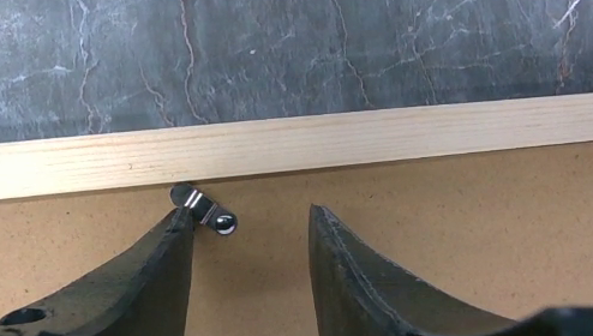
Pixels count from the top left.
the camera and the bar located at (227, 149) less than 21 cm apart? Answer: Yep
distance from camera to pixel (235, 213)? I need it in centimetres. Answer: Maybe 16.3 cm.
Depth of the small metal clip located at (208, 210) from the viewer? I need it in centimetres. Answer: About 15.9 cm from the camera.
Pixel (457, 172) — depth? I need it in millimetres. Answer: I'd say 177 mm.
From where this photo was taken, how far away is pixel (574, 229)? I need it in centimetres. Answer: 18.7 cm from the camera.
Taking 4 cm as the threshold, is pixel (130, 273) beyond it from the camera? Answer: Yep
